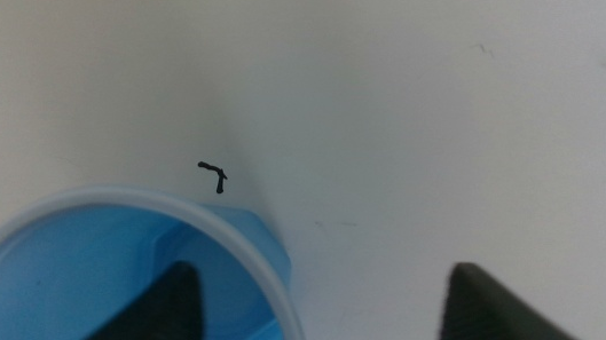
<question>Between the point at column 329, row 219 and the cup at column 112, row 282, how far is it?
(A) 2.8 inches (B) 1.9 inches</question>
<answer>A</answer>
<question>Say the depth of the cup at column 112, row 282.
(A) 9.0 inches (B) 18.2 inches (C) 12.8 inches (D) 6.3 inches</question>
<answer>D</answer>
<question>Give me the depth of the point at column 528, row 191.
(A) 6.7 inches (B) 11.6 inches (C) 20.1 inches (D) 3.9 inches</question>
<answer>A</answer>
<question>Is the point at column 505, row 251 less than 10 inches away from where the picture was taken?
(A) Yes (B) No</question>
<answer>A</answer>
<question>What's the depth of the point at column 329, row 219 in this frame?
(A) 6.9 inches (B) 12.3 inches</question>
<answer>A</answer>
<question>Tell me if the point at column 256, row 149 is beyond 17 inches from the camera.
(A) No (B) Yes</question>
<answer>A</answer>
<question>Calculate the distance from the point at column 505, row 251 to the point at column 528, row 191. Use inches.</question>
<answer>0.8 inches</answer>
